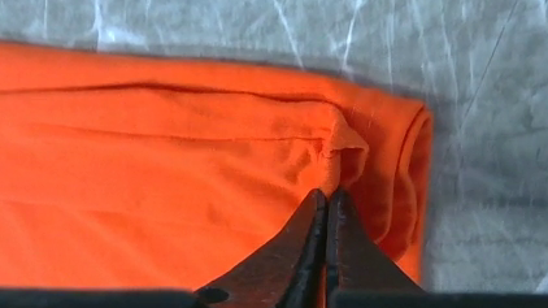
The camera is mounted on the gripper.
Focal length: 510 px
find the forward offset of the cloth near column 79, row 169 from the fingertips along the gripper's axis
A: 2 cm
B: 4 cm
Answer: B
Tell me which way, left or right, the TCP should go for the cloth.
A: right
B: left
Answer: B
